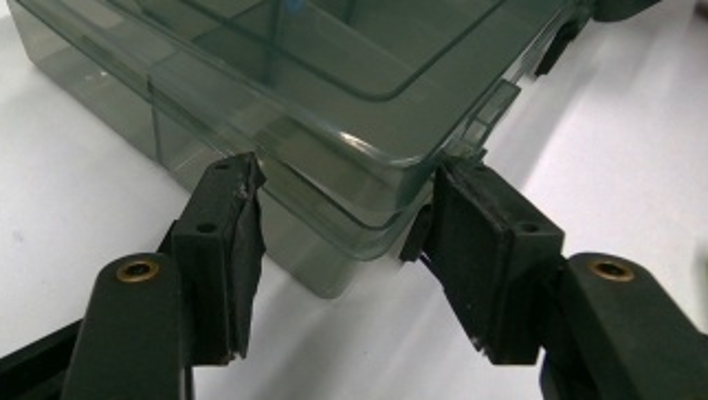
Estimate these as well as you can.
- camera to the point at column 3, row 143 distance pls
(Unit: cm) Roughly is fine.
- Somewhere near 13cm.
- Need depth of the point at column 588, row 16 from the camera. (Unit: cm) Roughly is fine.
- It's about 19cm away.
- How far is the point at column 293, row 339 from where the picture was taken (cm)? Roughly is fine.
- That's 12cm.
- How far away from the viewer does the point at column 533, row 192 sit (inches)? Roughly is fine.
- Maybe 7in.
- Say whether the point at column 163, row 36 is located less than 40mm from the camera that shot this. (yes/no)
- no
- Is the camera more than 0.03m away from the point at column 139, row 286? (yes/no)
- yes
